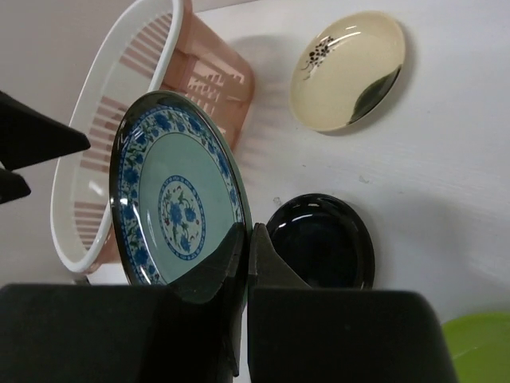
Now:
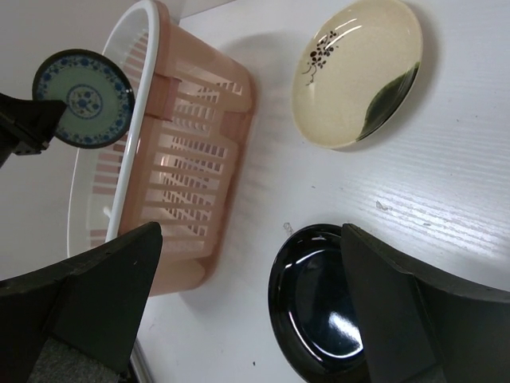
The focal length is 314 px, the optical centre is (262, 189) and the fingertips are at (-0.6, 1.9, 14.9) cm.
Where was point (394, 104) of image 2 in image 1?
[378, 97]
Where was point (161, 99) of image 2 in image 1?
[178, 73]
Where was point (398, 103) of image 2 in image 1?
[382, 96]
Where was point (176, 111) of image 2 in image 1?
[188, 87]
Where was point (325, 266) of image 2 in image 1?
[313, 228]
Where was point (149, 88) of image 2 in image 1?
[169, 62]
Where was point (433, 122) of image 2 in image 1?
[410, 112]
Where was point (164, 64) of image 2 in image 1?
[184, 44]
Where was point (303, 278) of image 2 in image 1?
[291, 237]
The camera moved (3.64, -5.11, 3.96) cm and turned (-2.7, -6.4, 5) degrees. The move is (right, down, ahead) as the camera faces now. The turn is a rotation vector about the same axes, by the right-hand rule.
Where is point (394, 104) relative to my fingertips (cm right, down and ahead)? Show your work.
Same point in image 1: (378, 97)
Lens distortion: small
With the camera's turn undone = (378, 97) rotated by (2.7, 6.4, -5) degrees = (412, 64)
Shift in y = 64 - 104 = -40 px
Pixels from centre = 64 - 189 = -125 px
Depth = (focal length · move down - pixels from centre · move ahead) / shift = (314 · (-5.11) - (-125) · 3.96) / (-40) = (-1604.54 - (-495)) / (-40) = -1109.54 / (-40) = 27.7 cm
Right of the camera = (x - centre x) · depth / focal length = (394 - 262) · 27.7 / 314 = 11.6 cm
Down from the camera = (y - centre y) · depth / focal length = (104 - 189) · 27.7 / 314 = -7.5 cm
Offset = (right, down, depth) - fingertips = (11.6, -7.5, 27.7) - (-0.6, 1.9, 14.9) = (12.2, -9.4, 12.8) cm
Would the fingertips close on that exact spot? no
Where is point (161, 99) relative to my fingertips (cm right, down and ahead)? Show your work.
Same point in image 1: (178, 73)
Lens distortion: small
With the camera's turn undone = (178, 73) rotated by (2.7, 6.4, -5) degrees = (203, 65)
Shift in x = 203 - 161 = 42 px
Pixels from centre = 203 - 262 = -59 px
Depth = (focal length · move right - pixels from centre · move ahead) / shift = (314 · 3.64 - (-59) · 3.96) / 42 = (1142.96 - (-233.64)) / 42 = 1376.6 / 42 = 32.8 cm
Right of the camera = (x - centre x) · depth / focal length = (161 - 262) · 32.8 / 314 = -10.6 cm
Down from the camera = (y - centre y) · depth / focal length = (99 - 189) · 32.8 / 314 = -9.4 cm
Offset = (right, down, depth) - fingertips = (-10.6, -9.4, 32.8) - (-0.6, 1.9, 14.9) = (-10.0, -11.3, 17.9) cm
Would the fingertips close on that exact spot? no
